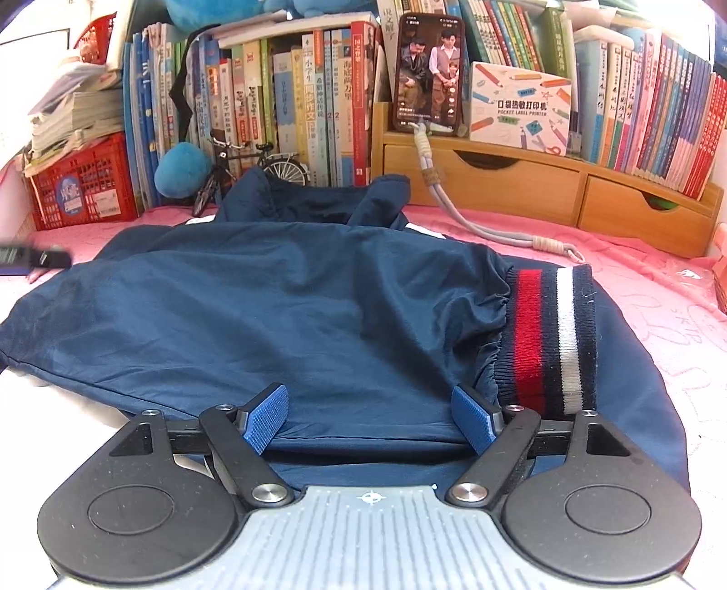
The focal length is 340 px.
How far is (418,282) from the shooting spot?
0.629ft

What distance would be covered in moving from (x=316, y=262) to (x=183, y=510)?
186 mm

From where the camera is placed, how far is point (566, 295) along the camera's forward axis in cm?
14.8

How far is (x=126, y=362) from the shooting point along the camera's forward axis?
0.497 ft

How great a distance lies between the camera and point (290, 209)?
1.074 feet

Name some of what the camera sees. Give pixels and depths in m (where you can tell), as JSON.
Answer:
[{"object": "pink bed cover", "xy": [659, 308], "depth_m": 0.232}, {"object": "cable", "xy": [467, 224]}, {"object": "wooden drawer shelf", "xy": [523, 181], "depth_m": 0.334}, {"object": "ribbed cuff", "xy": [550, 336], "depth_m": 0.140}, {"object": "phone", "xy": [430, 72], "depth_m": 0.320}, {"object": "blue plush ball", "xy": [182, 170], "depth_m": 0.356}]

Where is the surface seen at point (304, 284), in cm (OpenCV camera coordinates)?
(-4.2, -1.8, 20.9)

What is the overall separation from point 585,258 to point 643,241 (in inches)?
5.22

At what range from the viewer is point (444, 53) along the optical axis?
306 mm

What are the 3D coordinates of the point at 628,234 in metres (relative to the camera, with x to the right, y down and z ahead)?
(0.318, -0.098, 0.328)

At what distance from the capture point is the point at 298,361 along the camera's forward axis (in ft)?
0.55

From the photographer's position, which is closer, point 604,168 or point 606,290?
point 606,290

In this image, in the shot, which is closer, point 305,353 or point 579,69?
point 305,353

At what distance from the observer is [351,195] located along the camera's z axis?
13.13 inches

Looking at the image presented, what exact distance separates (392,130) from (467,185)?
10.9 cm

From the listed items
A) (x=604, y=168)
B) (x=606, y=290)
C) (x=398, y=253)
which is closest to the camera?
(x=398, y=253)

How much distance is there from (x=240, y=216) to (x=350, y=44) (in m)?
0.25

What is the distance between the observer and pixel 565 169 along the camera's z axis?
316 millimetres
